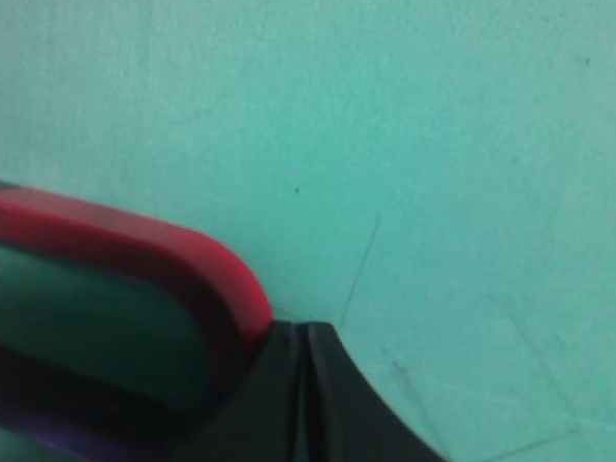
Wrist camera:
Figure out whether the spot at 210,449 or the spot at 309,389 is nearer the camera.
That's the spot at 210,449.

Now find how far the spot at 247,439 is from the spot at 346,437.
About 14 millimetres.

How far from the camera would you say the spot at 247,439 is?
Close to 71 millimetres.

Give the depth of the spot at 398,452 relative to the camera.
Depth: 69 millimetres.

